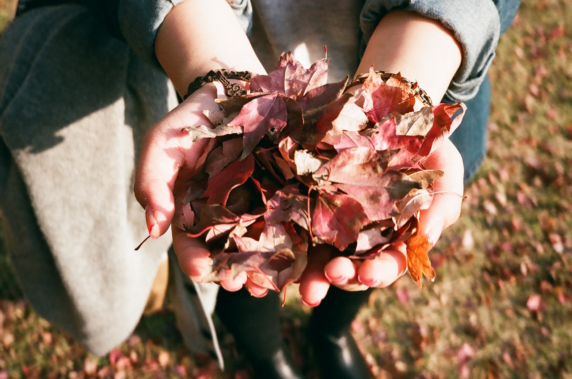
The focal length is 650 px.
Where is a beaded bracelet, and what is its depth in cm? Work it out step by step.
Pixel: (386, 77)
Opposite edges: (355, 76), (430, 98)
Span in pixels = sqrt((430 - 355)**2 + (98 - 76)**2) = 78 px
Physical span ~ 6.1 cm
Depth = focal length * physical span / span in pixels = 650 * 6.1 / 78 = 50.8 cm
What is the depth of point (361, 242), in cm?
46.5
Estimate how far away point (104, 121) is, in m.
0.640
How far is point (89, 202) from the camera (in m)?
0.667
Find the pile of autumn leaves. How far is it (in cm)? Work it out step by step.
Pixel: (312, 174)
Opposite edges: (177, 215), (459, 121)
Span in pixels = sqrt((459 - 177)**2 + (215 - 121)**2) = 297 px
Physical span ~ 21.5 cm
Depth = focal length * physical span / span in pixels = 650 * 21.5 / 297 = 47.1 cm
